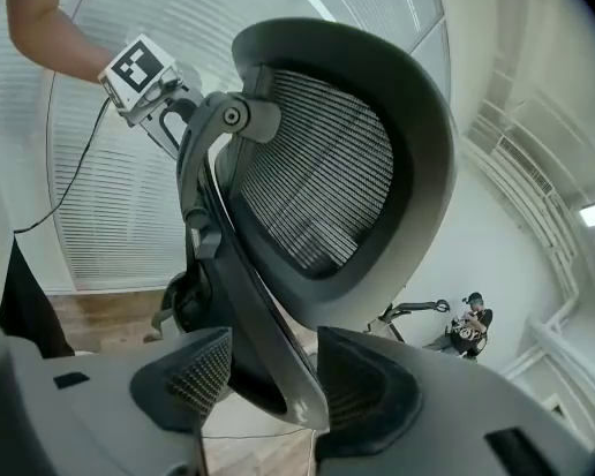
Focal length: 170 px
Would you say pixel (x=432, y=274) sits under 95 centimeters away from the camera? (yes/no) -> No.
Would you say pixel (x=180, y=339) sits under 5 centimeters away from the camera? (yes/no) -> No.
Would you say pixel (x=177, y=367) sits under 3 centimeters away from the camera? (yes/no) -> No.
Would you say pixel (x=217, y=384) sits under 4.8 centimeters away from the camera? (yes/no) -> No.
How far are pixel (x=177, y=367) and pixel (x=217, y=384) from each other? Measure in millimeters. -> 44 millimeters or so.
